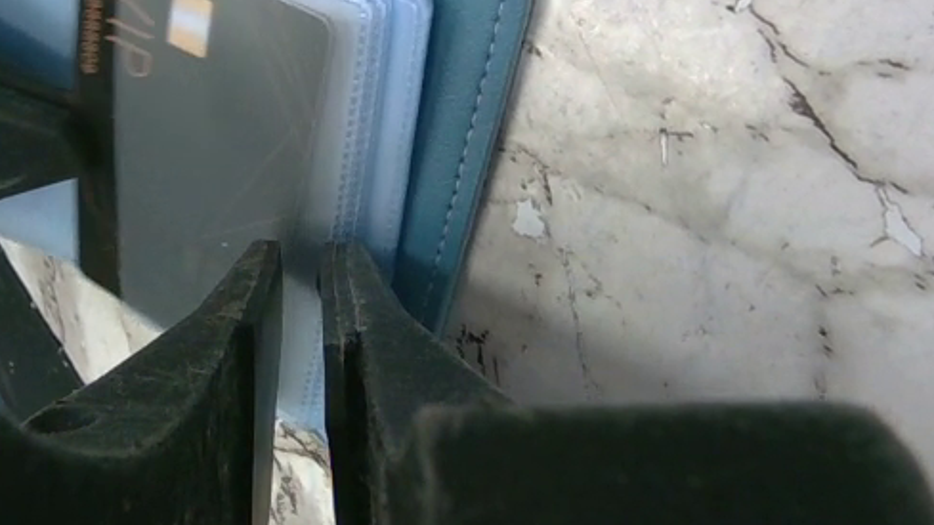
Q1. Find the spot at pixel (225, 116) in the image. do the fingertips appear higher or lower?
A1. Lower

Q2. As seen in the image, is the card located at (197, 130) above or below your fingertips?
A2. Above

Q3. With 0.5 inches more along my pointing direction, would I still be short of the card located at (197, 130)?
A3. Yes

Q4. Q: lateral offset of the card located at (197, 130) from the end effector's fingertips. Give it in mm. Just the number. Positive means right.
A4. -21

